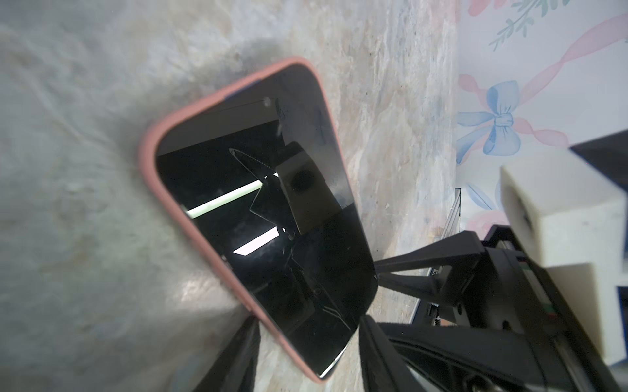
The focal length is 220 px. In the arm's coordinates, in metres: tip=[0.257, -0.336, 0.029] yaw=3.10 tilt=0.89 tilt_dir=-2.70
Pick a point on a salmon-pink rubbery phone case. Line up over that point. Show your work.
Salmon-pink rubbery phone case: at (151, 159)
Spot straight below the gripper: (288, 317)
Gap right in the image ≈ -0.049 m
Gap up in the image ≈ 0.065 m
Image right, in the arm's axes = (cos(yaw), sin(yaw)) = (cos(3.10), sin(3.10)) = (-0.999, 0.042)
Image up, in the arm's axes = (-sin(yaw), cos(yaw)) = (-0.042, -0.999)
Move = gap right × image right + gap up × image up = -0.049 × (-0.999, 0.042) + 0.065 × (-0.042, -0.999) = (0.046, -0.067) m
Target = tip + move = (0.257, -0.336) + (0.046, -0.067) = (0.303, -0.403) m
Distance to move = √(0.046² + (-0.067)²) = 0.081 m
Lined up before moving (within 0.02 m)? 0.081 ≥ 0.02, so no
